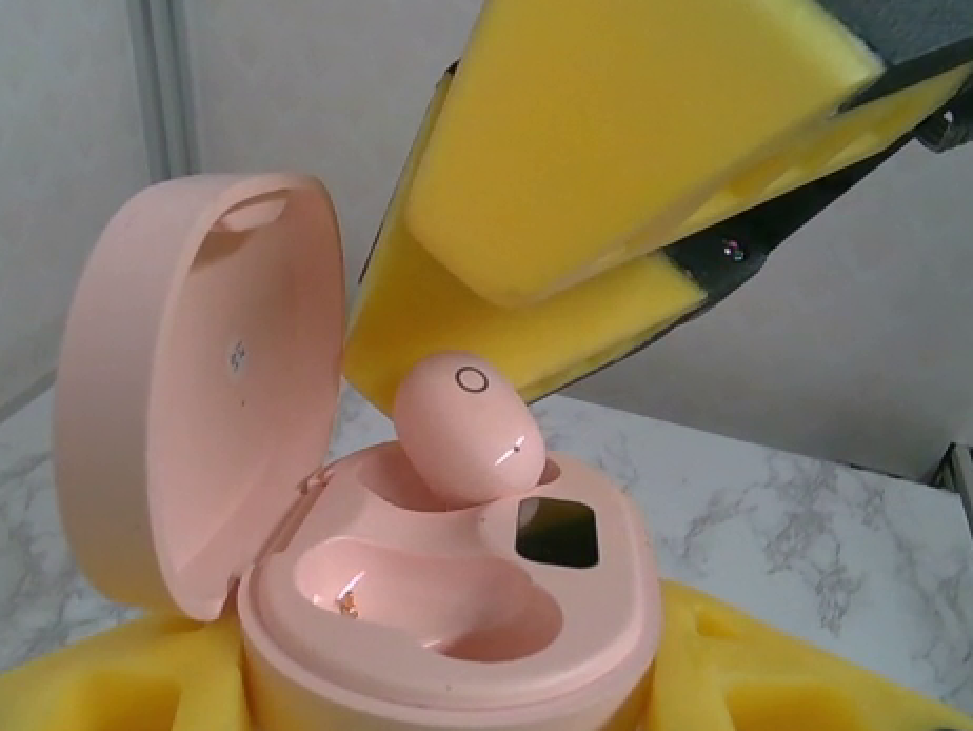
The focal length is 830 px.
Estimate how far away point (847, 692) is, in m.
0.067
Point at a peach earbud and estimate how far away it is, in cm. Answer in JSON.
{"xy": [466, 430], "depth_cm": 9.2}
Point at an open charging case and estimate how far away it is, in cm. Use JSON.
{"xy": [447, 723], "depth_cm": 6.0}
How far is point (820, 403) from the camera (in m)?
0.710
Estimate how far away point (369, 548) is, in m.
0.082
